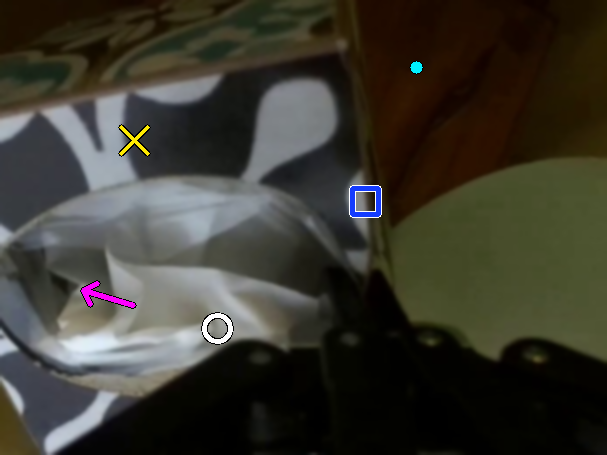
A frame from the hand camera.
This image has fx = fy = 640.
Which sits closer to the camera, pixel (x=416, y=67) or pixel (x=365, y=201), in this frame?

Pixel (x=365, y=201)

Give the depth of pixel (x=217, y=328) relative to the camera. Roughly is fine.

16 centimetres

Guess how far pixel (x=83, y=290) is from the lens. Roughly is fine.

16 centimetres

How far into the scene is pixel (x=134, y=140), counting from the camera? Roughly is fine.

15 centimetres

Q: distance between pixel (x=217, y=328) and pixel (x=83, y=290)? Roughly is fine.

4 centimetres

